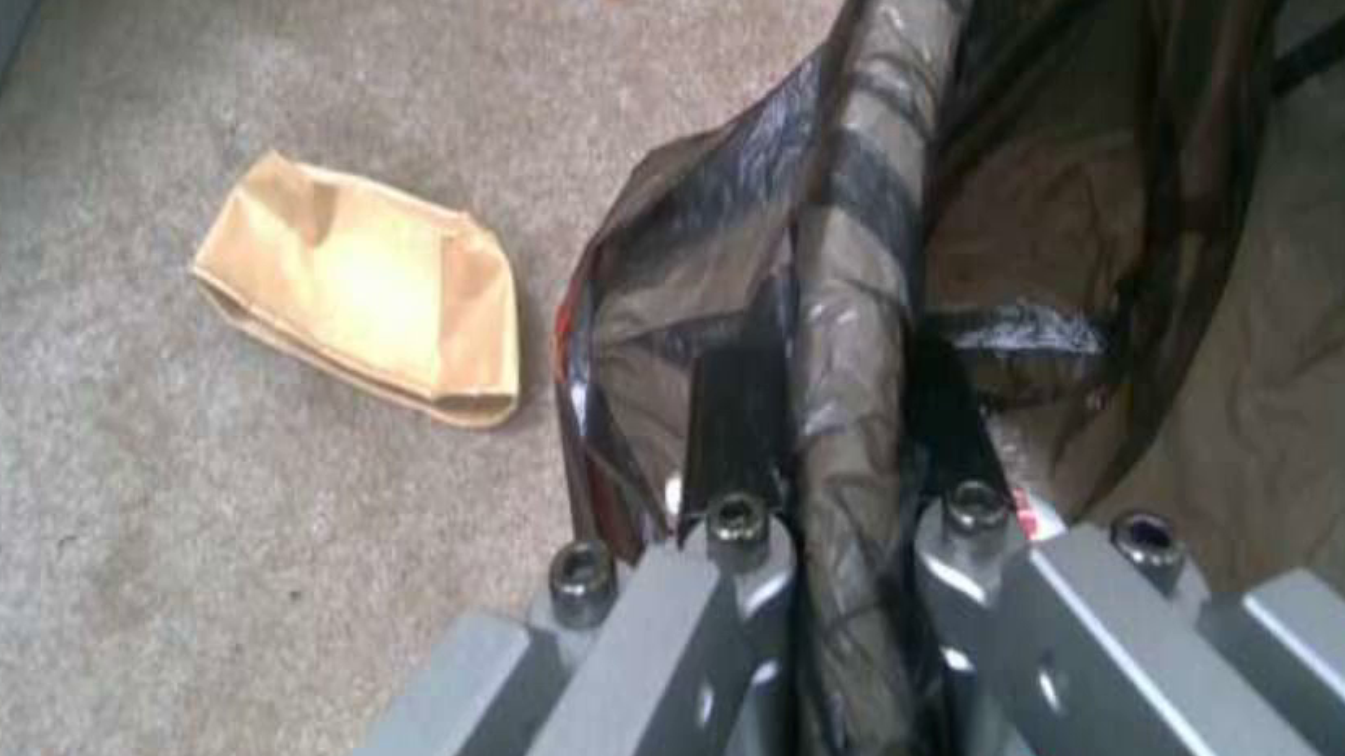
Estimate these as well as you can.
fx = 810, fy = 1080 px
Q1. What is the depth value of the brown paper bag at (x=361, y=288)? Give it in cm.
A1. 48.5

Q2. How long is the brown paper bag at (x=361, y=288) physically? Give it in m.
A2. 0.184

